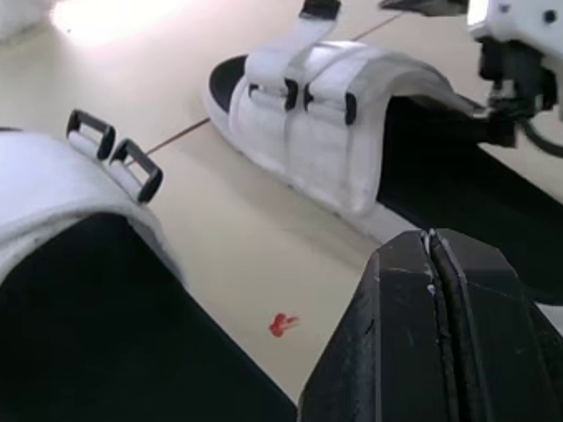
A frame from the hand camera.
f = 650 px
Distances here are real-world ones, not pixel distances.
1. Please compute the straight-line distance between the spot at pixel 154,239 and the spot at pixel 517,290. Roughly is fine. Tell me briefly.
roughly 204 mm
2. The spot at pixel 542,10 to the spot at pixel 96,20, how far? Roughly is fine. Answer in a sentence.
It comes to 334 mm.
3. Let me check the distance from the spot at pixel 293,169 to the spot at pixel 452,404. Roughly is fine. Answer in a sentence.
My estimate is 283 mm.
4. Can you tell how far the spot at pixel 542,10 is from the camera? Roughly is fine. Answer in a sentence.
That's 261 mm.
